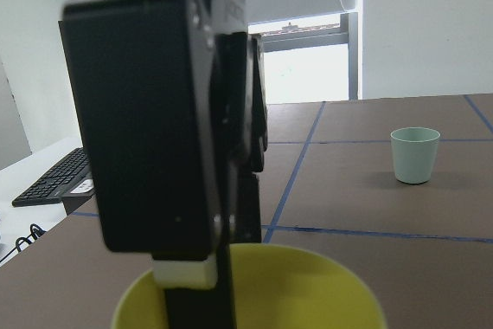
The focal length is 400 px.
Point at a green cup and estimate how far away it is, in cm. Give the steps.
Position in the image: (412, 143)
Opposite edges: (415, 127), (415, 183)
Apparent size = 183 - 127 = 56 px
Actual size ≈ 10.3 cm
Distance = focal length * actual size / apparent size = 400 * 10.3 / 56 = 73.6 cm
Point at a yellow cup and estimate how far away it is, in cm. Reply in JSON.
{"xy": [313, 327], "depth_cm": 14.5}
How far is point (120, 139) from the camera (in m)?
0.115
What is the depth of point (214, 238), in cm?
12.4
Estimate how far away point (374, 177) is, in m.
0.753
